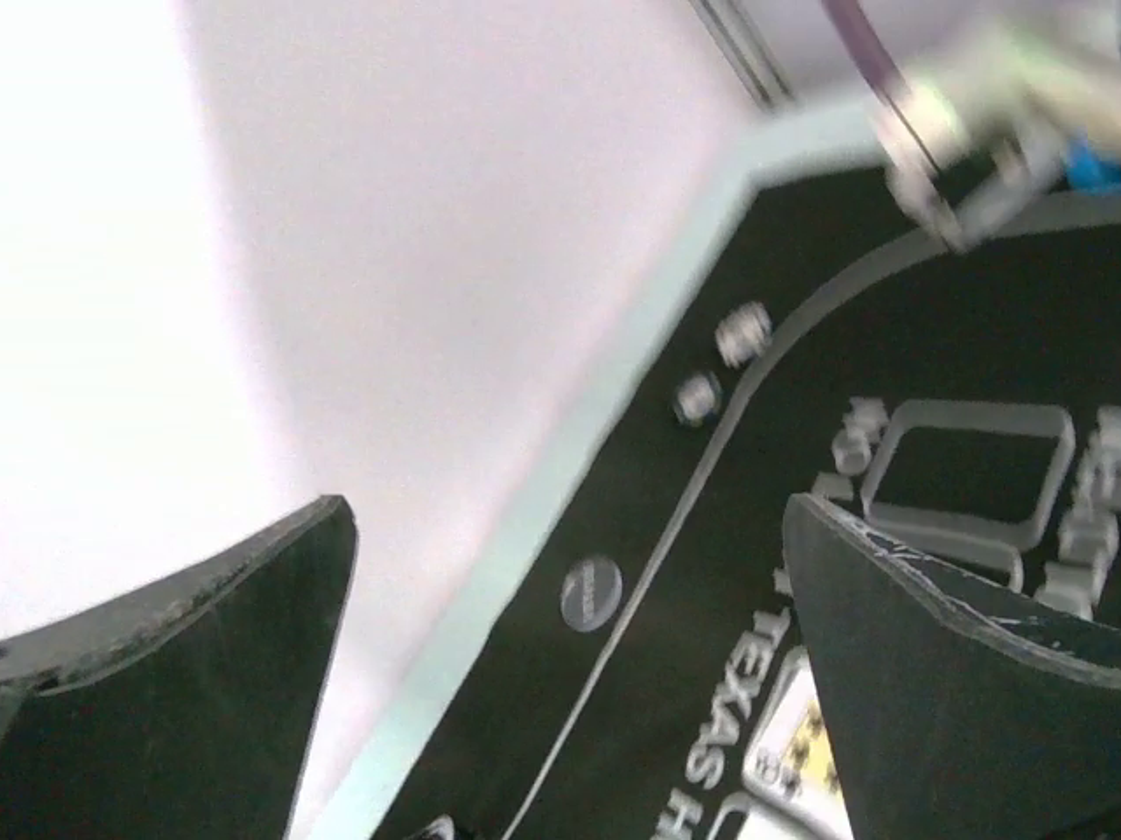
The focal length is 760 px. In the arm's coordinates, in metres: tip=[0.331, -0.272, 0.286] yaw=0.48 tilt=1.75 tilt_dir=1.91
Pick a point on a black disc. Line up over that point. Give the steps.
Black disc: pixel (592, 594)
Spot straight below the gripper: below the picture
Gap right in the picture ≈ -0.179 m
Gap up in the picture ≈ 0.235 m
Picture right, in the arm's axes = (cos(yaw), sin(yaw)) = (cos(0.48), sin(0.48)) = (0.887, 0.462)
Picture up, in the arm's axes = (-sin(yaw), cos(yaw)) = (-0.462, 0.887)
Move = gap right × picture right + gap up × picture up = -0.179 × (0.887, 0.462) + 0.235 × (-0.462, 0.887) = (-0.267, 0.126) m
New position = tip + move = (0.331, -0.272) + (-0.267, 0.126) = (0.064, -0.146) m
Length of the move = √((-0.267)² + 0.126²) = 0.295 m
Lined up before the move (within 0.02 m)? 0.295 ≥ 0.02, so no
